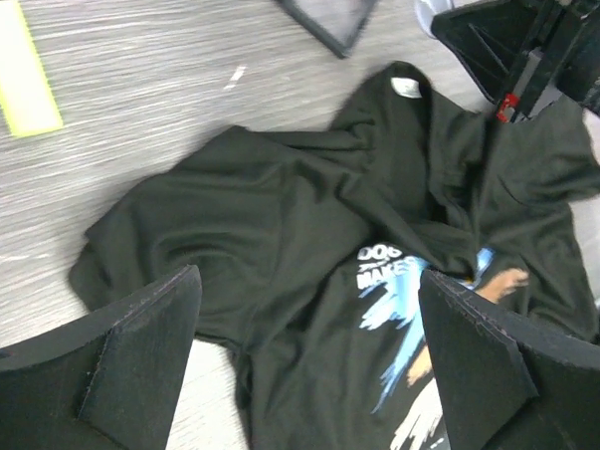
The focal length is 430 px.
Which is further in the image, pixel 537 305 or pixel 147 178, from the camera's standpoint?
pixel 537 305

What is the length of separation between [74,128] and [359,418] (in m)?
0.324

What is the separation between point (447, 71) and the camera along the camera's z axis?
0.421 metres

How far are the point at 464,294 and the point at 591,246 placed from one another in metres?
0.564

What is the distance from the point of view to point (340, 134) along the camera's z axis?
35.6cm

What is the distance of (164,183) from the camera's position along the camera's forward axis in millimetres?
291

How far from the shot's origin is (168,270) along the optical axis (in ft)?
0.918

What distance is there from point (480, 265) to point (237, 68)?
29.9 centimetres

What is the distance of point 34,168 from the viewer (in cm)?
27.7

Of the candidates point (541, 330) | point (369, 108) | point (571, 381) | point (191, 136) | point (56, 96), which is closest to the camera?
point (571, 381)

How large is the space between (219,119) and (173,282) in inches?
8.80

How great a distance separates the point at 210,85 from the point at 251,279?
14.7 cm

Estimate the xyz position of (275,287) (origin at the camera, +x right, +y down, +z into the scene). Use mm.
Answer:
(-19, 49, 340)

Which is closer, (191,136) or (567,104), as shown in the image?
(191,136)

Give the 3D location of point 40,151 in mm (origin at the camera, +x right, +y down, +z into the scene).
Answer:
(-165, -47, 278)

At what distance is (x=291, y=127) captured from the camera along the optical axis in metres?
0.352

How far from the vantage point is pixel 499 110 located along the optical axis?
10.14 inches

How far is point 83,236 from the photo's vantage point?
0.292 metres

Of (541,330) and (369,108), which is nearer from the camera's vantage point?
(541,330)

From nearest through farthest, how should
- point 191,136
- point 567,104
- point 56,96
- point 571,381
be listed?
point 571,381
point 56,96
point 191,136
point 567,104

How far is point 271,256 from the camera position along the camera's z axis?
1.091 feet

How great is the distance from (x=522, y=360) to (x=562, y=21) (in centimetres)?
18.9

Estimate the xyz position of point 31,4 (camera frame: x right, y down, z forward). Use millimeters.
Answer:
(-166, -137, 269)
